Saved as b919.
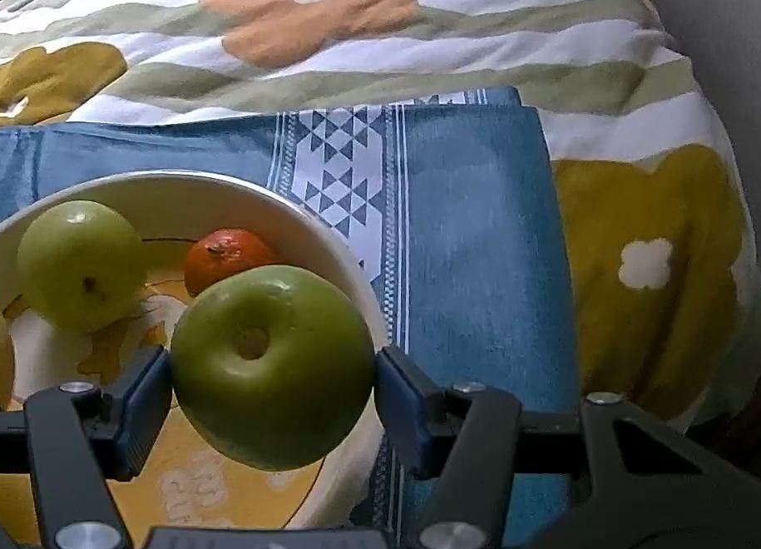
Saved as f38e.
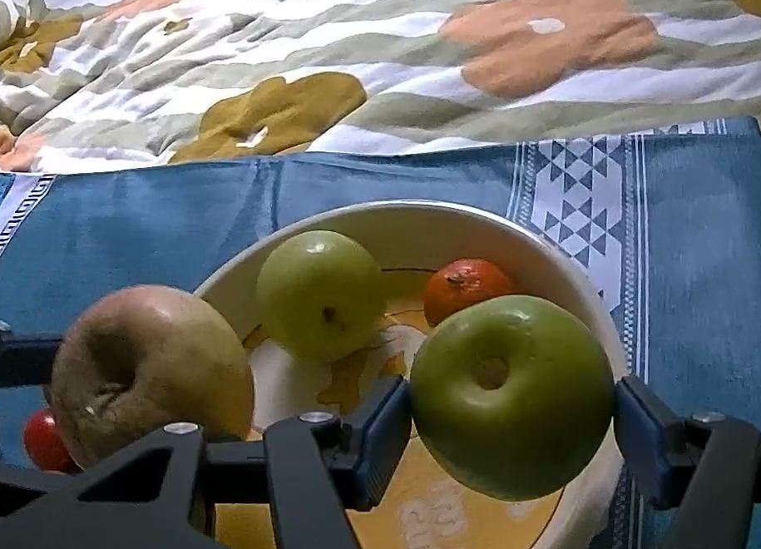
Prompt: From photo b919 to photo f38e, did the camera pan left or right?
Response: left

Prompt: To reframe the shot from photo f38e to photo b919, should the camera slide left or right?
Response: right

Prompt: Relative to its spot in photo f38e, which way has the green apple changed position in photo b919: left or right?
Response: left

